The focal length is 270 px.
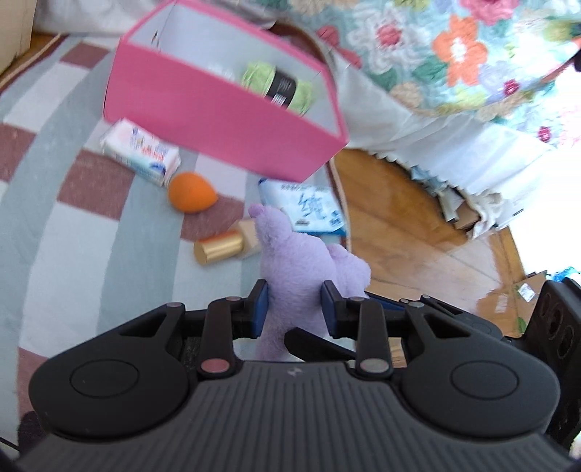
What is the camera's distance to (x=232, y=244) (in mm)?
255

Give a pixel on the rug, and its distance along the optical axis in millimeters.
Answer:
(73, 217), 185 millimeters

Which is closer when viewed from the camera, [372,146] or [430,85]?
[430,85]

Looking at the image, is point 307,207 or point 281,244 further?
point 307,207

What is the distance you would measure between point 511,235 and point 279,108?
2.231 meters

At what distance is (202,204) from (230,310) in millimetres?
186

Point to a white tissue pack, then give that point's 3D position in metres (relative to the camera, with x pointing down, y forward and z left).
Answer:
(142, 153), at (-0.072, 0.237, 0.152)

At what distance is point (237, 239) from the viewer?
259mm

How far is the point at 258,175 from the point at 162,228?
157mm

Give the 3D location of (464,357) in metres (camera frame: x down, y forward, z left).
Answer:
(0.036, 0.057, -0.047)

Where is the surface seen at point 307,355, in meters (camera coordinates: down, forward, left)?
(0.075, 0.142, -0.008)

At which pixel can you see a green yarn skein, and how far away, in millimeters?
(277,84), 374 millimeters

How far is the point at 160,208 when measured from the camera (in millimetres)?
249

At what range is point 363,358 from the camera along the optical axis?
63 mm

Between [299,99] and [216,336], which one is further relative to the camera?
[299,99]

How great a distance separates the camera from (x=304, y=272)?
14.6cm

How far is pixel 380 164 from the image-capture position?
2.124 feet

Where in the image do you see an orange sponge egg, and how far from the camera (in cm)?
[191,192], 24.6 cm

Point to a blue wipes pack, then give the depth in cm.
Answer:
(305, 207), 35.7 cm

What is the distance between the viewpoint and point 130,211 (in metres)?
0.226

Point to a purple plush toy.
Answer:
(298,264)

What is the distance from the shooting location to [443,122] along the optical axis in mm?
531

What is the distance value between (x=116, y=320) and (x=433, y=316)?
0.219 meters
